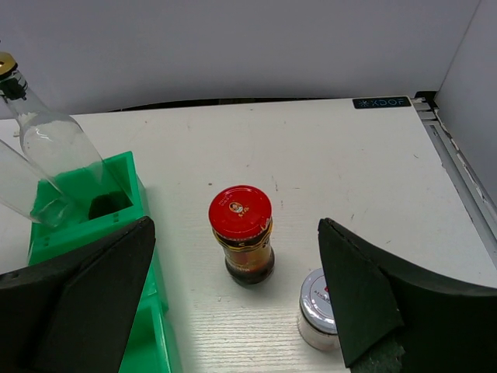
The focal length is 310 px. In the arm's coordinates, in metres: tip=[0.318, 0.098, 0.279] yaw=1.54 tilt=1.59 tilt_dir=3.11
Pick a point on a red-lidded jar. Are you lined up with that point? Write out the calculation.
Red-lidded jar: at (241, 210)
Going straight down, the gripper lands at: (269, 352)
Offset right in the picture ≈ -0.017 m
Offset up in the picture ≈ 0.105 m
Picture right, in the arm's axes = (cos(yaw), sin(yaw)) = (cos(1.54), sin(1.54)) = (0.031, 1.000)
Picture up, in the arm's axes = (-sin(yaw), cos(yaw)) = (-1.000, 0.031)
Move = offset right × picture right + offset up × picture up = -0.017 × (0.031, 1.000) + 0.105 × (-1.000, 0.031) = (-0.106, -0.014) m
Target = tip + move = (0.318, 0.098) + (-0.106, -0.014) = (0.212, 0.084) m
Distance to move = √((-0.106)² + (-0.014)²) = 0.107 m
Lined up (within 0.02 m)? 0.107 ≥ 0.02, so no
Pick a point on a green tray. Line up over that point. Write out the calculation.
Green tray: at (142, 347)
Going straight down, the gripper lands at: (269, 352)
Offset right in the picture ≈ -0.152 m
Offset up in the picture ≈ 0.005 m
Picture right, in the arm's axes = (cos(yaw), sin(yaw)) = (cos(1.54), sin(1.54)) = (0.031, 1.000)
Picture up, in the arm's axes = (-sin(yaw), cos(yaw)) = (-1.000, 0.031)
Move = offset right × picture right + offset up × picture up = -0.152 × (0.031, 1.000) + 0.005 × (-1.000, 0.031) = (-0.010, -0.152) m
Target = tip + move = (0.318, 0.098) + (-0.010, -0.152) = (0.308, -0.054) m
Distance to move = √((-0.010)² + (-0.152)²) = 0.152 m
Lined up before moving (within 0.02 m)? 0.152 ≥ 0.02, so no
